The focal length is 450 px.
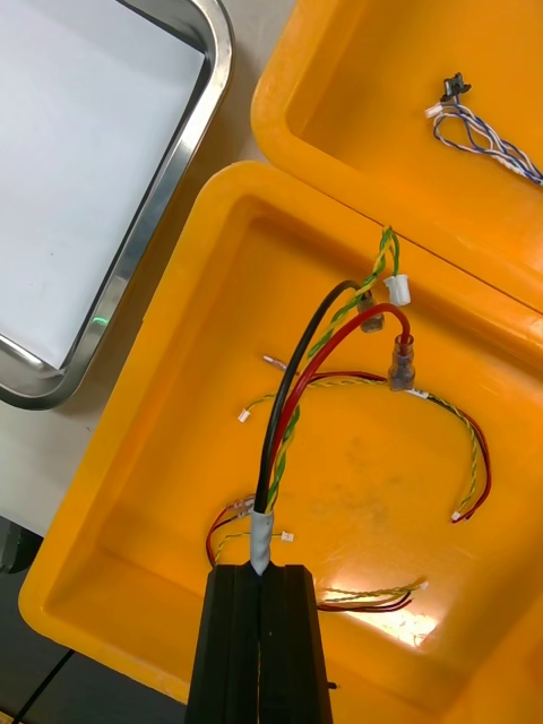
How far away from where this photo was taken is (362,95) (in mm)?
248

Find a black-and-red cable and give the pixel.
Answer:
(289, 390)

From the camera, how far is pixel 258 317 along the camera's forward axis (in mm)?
283

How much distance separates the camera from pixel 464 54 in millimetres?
239

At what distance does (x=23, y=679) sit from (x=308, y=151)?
4.820 feet

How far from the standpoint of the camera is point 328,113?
25.1 cm

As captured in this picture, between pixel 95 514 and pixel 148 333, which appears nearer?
pixel 148 333

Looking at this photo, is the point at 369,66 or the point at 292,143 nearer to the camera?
the point at 292,143

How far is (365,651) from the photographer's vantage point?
1.110 feet

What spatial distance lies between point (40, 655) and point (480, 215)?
1394 millimetres

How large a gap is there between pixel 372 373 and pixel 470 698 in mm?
264

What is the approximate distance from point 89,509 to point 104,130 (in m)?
0.221

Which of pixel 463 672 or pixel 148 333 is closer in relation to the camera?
pixel 148 333

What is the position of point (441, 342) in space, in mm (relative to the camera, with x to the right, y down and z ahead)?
(112, -12, 277)

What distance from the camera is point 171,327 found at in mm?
222

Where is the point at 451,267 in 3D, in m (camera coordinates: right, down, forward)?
(0.088, -0.043, 0.205)

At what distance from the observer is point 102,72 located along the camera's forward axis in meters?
0.254

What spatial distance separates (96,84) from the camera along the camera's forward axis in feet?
0.839
